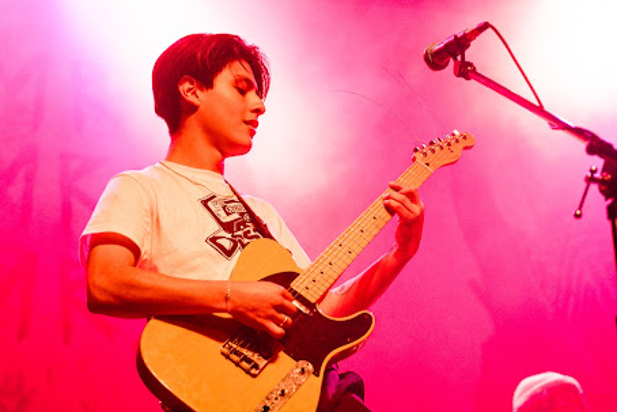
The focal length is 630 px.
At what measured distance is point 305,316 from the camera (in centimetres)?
207

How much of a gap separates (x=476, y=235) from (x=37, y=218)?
2439 mm

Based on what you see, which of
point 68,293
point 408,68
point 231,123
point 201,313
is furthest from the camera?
point 408,68

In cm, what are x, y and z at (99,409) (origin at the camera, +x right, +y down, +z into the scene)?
(-102, 100, 320)

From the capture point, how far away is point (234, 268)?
213 cm

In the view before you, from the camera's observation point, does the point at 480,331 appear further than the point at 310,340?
Yes

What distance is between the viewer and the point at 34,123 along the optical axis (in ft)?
11.5

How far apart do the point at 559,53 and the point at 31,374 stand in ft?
12.1

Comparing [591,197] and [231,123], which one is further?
[591,197]

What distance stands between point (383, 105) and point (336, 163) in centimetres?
50

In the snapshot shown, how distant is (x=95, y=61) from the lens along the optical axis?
12.1 feet

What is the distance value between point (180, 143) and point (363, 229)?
2.84 ft

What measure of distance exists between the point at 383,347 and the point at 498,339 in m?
0.68

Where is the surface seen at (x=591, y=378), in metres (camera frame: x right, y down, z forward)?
(1.65, 1.01, 3.60)

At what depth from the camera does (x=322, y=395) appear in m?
2.06

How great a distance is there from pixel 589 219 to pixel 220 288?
2.76m

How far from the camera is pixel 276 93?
12.6ft

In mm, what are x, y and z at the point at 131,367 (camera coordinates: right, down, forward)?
(-894, 818, 3297)

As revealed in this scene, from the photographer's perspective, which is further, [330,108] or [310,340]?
[330,108]

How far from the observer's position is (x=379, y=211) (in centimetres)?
239

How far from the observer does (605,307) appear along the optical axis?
3.70 meters

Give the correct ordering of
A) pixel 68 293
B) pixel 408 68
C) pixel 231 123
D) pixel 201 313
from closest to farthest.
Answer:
pixel 201 313
pixel 231 123
pixel 68 293
pixel 408 68

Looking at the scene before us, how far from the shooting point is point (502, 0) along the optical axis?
419 centimetres
